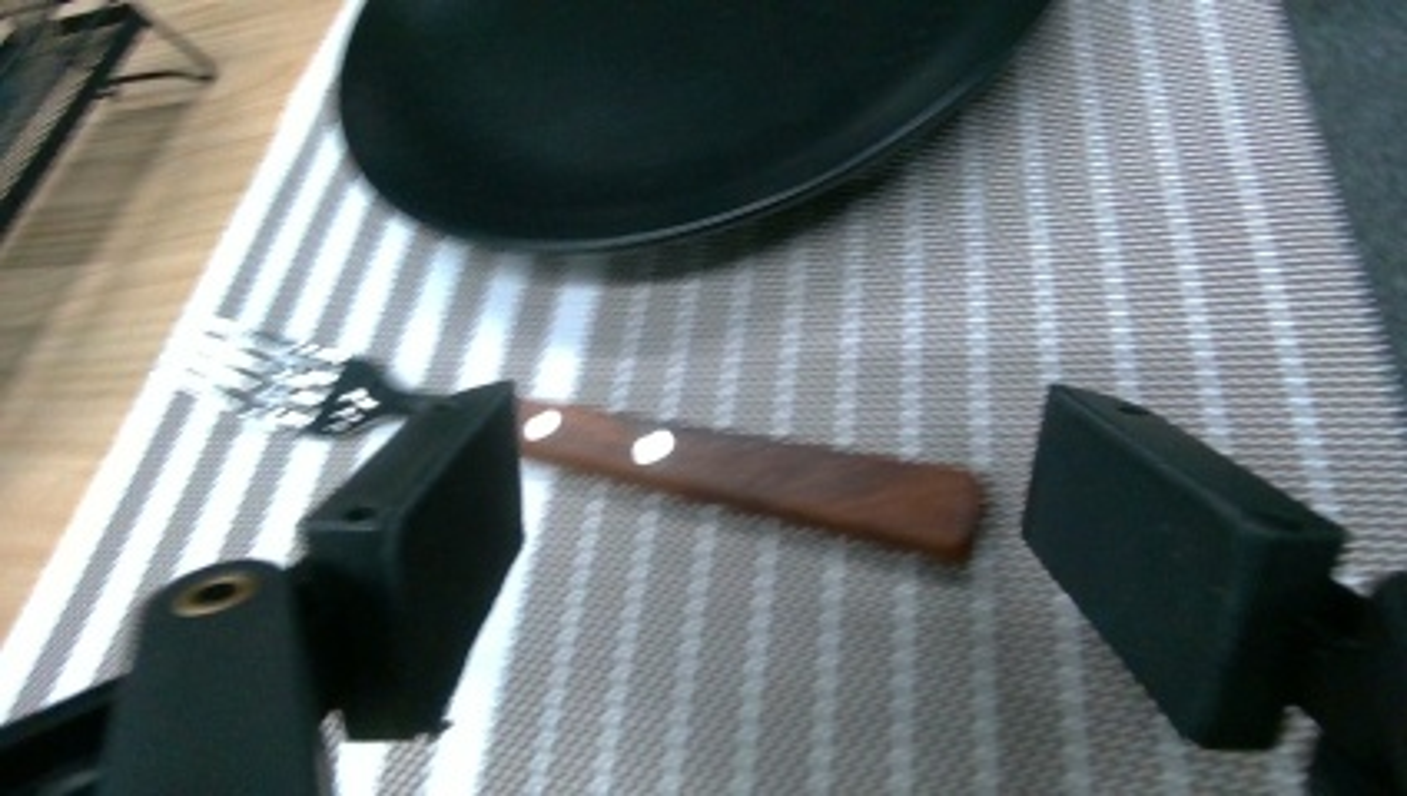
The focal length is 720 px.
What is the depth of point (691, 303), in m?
0.170
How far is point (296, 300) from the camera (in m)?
0.216
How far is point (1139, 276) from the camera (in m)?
0.139
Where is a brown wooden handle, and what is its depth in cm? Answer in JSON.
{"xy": [900, 505], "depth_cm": 12.6}
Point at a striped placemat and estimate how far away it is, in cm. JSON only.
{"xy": [1100, 247], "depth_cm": 14.5}
